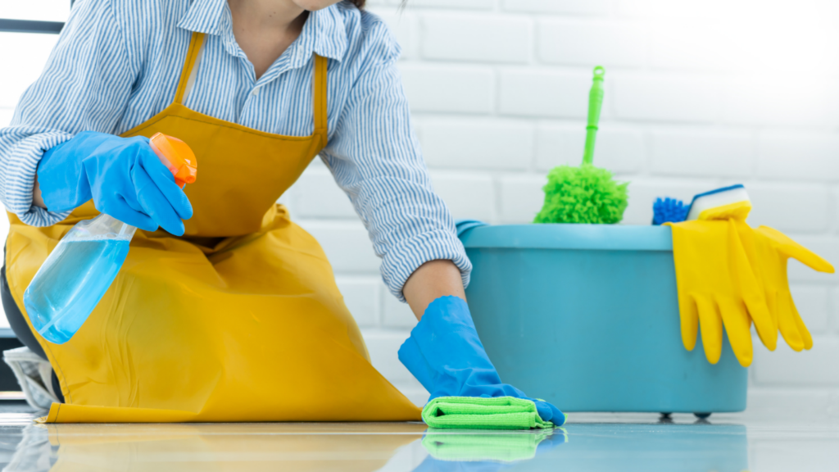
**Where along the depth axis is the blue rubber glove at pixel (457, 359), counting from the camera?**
Roughly 133.1 cm

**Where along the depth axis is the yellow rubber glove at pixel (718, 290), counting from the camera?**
Roughly 158.5 cm

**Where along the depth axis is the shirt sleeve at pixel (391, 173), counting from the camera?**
Roughly 151.2 cm

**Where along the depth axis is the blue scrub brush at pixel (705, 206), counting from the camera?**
Roughly 164.5 cm

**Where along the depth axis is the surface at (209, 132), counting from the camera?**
Roughly 142.3 cm

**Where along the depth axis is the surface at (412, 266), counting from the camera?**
Roughly 144.1 cm

